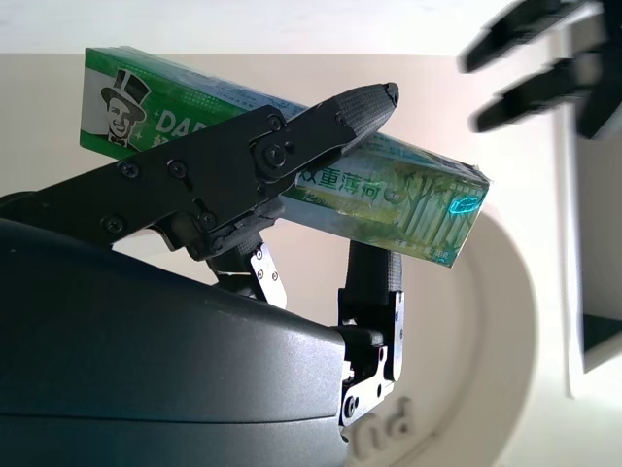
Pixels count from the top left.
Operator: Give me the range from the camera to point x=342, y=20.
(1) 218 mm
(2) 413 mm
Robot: 2
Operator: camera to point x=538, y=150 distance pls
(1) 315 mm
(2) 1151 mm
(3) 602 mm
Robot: 3
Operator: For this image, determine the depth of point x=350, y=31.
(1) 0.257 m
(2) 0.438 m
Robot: 2
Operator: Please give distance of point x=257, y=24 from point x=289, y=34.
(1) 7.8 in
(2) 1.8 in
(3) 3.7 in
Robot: 2
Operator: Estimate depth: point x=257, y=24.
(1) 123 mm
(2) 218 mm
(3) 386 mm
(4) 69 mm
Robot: 3
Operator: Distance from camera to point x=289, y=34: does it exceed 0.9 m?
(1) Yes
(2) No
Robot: 2
